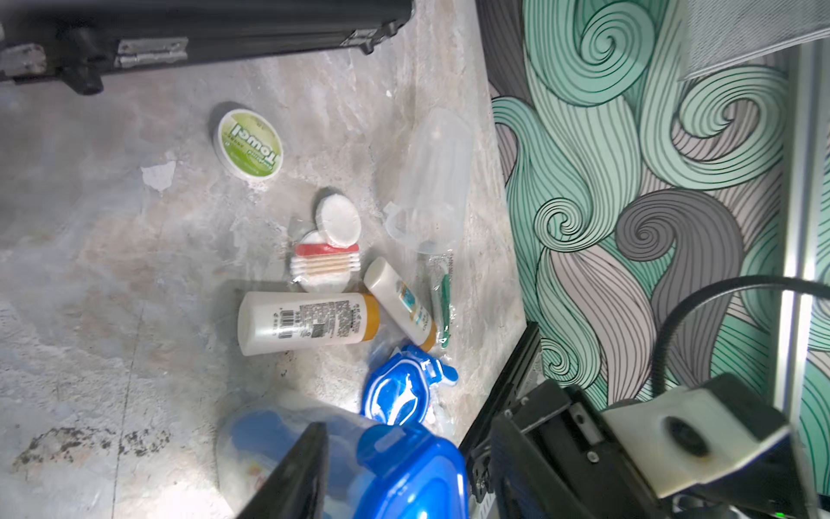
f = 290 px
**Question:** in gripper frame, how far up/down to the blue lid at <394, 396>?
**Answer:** Move the gripper 0.172 metres down.

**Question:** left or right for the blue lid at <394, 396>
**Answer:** left

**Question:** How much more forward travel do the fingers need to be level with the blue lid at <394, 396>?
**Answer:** Close to 0.158 metres.

